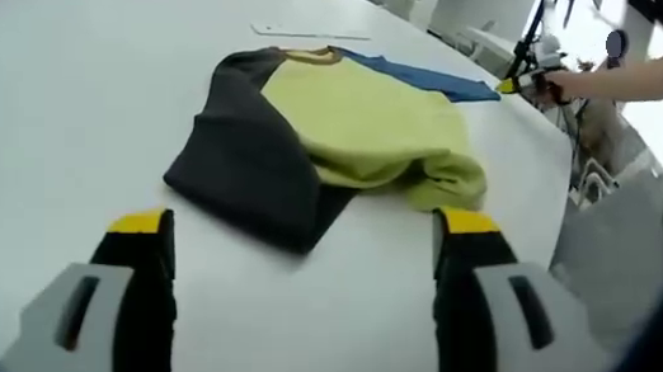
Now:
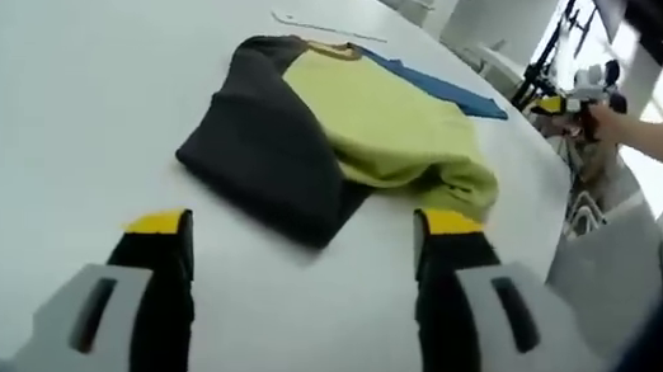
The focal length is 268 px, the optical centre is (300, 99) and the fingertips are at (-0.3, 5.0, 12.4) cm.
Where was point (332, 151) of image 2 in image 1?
[309, 159]
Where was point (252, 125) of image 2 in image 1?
[231, 143]
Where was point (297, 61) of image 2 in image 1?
[276, 73]
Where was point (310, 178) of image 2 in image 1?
[286, 189]
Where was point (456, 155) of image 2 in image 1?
[435, 148]
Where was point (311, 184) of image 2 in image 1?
[288, 194]
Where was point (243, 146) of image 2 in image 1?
[224, 164]
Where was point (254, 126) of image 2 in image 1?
[233, 144]
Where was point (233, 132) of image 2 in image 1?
[214, 152]
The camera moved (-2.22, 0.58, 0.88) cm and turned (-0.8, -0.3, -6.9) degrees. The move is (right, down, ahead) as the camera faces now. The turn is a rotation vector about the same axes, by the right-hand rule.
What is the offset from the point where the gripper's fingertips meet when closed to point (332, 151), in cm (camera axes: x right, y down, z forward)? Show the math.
Same point in image 1: (309, 159)
Lens distortion: small
Without the rotation = (309, 159) rotated by (0.8, 0.3, 6.9) degrees = (303, 156)
Shift in x = 303 - 332 = -29 px
Pixels from centre = 303 - 300 = 3 px
Depth = (focal length × move right - pixels from centre × move ahead) / shift = (268 × (-2.22) - 3 × 0.88) / (-29) = (-594.96 - 2.64) / (-29) = -597.6 / (-29) = 20.6 cm
Right of the camera = (x - centre x) × depth / focal length = (332 - 300) × 20.6 / 268 = 2.5 cm
Down from the camera = (y - centre y) × depth / focal length = (151 - 99) × 20.6 / 268 = 4.0 cm
Offset = (right, down, depth) - fingertips = (2.5, 4.0, 20.6) - (-0.3, 5.0, 12.4) = (2.8, -1.0, 8.2) cm
If I closed now, would that point be between the fingertips? no
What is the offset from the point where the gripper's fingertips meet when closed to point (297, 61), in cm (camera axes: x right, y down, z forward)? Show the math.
Same point in image 1: (276, 73)
Lens distortion: small
Without the rotation = (276, 73) rotated by (0.8, 0.3, 6.9) degrees = (281, 67)
Shift in x = 281 - 297 = -16 px
Pixels from centre = 281 - 300 = -19 px
Depth = (focal length × move right - pixels from centre × move ahead) / shift = (268 × (-2.22) - (-19) × 0.88) / (-16) = (-594.96 - (-16.72)) / (-16) = -578.24 / (-16) = 36.1 cm
Right of the camera = (x - centre x) × depth / focal length = (297 - 300) × 36.1 / 268 = -0.4 cm
Down from the camera = (y - centre y) × depth / focal length = (61 - 99) × 36.1 / 268 = -5.1 cm
Offset = (right, down, depth) - fingertips = (-0.4, -5.1, 36.1) - (-0.3, 5.0, 12.4) = (-0.1, -10.1, 23.7) cm
If I closed now, would that point be between the fingertips? no
